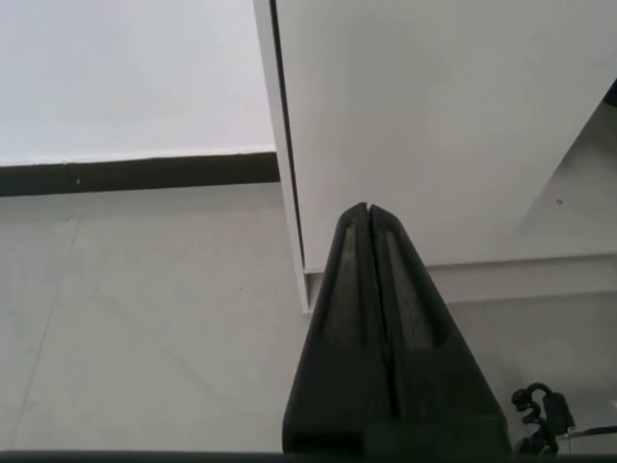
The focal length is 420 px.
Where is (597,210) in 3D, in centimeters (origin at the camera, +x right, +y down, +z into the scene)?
(42.4, -3.1, 58.9)

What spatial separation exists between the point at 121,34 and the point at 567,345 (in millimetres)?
817

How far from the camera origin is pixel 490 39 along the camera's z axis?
29.9 cm

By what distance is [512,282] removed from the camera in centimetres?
67.6

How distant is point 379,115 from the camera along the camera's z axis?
35.2 cm

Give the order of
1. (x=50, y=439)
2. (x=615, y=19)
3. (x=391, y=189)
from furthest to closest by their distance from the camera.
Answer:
1. (x=50, y=439)
2. (x=391, y=189)
3. (x=615, y=19)

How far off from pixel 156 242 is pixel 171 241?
0.027 metres

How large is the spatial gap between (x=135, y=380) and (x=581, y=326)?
2.350 feet

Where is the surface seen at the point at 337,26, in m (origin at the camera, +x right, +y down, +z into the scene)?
(0.020, -0.141, 0.288)

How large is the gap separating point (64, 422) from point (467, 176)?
0.635 meters

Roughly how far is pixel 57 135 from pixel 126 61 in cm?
20.4

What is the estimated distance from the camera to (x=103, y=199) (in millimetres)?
812

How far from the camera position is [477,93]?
0.336 metres

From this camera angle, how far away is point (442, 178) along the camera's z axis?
0.418 metres

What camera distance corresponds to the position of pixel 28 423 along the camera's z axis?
24.00 inches

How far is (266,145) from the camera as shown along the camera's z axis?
74.9cm

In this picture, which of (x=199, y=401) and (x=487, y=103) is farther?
(x=199, y=401)

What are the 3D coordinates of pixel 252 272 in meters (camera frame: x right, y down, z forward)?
(-0.097, 0.070, 0.726)

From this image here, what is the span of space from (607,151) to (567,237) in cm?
19.4

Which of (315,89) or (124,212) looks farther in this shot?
(124,212)

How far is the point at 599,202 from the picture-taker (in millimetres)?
596

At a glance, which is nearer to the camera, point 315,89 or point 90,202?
point 315,89

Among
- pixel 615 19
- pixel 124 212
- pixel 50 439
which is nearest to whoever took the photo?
pixel 615 19
